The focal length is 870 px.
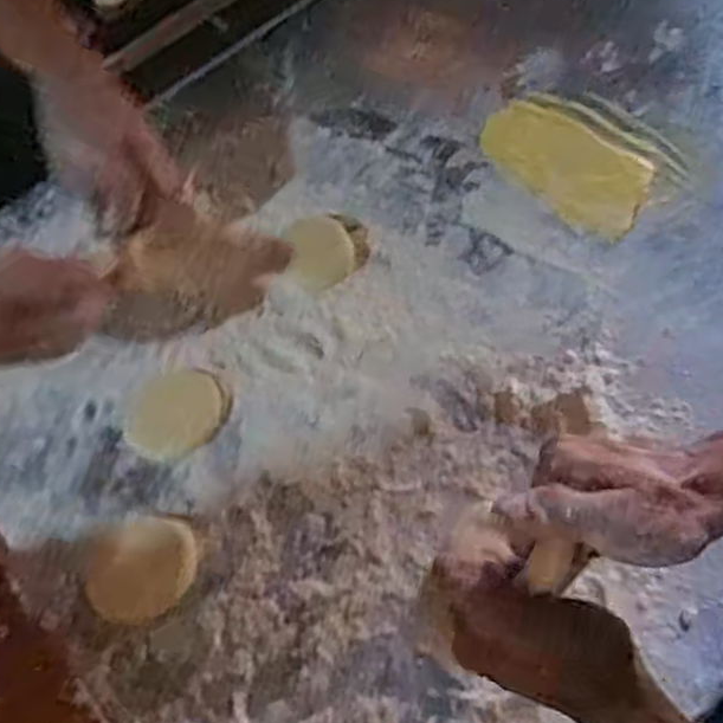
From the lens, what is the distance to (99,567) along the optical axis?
2.002 ft

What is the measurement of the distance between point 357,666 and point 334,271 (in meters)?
0.28

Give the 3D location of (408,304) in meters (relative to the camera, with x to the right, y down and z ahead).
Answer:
(0.038, -0.043, 0.636)

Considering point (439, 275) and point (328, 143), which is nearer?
point (439, 275)

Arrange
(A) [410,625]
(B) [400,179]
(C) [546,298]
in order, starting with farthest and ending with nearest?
(B) [400,179] > (C) [546,298] > (A) [410,625]

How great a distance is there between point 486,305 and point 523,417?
90mm

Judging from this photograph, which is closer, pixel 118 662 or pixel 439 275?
pixel 118 662

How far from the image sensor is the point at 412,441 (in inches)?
23.66

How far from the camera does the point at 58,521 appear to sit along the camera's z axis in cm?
63.1

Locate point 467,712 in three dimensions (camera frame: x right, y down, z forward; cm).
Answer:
(6.6, 20.3, 52.7)

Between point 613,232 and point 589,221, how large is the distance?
0.02 meters

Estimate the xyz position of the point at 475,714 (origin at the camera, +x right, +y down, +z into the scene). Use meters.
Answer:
(0.070, 0.204, 0.525)

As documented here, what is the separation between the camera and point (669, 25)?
0.69 metres

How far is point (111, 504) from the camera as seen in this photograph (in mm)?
628

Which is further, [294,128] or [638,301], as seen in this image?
[294,128]

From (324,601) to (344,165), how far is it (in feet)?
1.10

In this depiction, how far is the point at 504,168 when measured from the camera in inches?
26.29

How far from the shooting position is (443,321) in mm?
628

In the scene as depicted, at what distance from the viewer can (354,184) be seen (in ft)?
2.27

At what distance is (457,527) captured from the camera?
1.855ft

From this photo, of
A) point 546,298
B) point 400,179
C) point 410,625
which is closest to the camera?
point 410,625

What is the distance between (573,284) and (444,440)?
14.8cm

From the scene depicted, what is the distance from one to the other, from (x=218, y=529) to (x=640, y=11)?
532 mm
